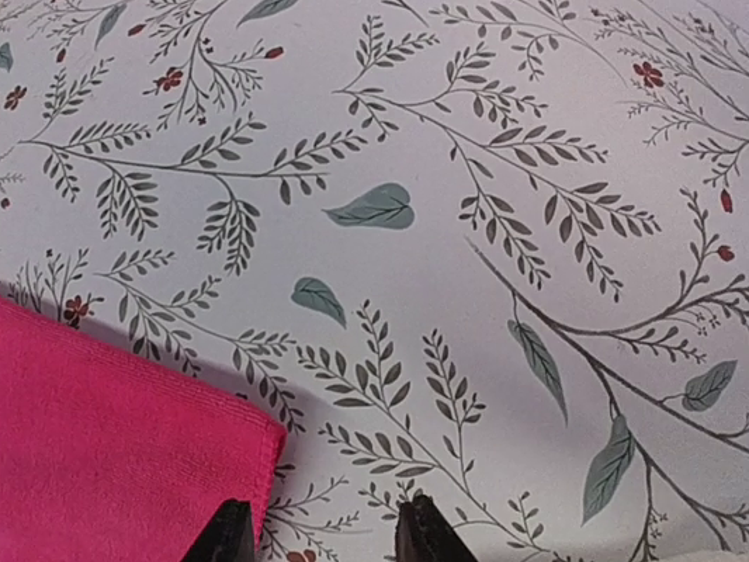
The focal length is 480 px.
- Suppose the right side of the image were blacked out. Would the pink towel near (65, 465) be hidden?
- No
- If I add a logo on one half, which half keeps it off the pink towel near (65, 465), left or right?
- Right
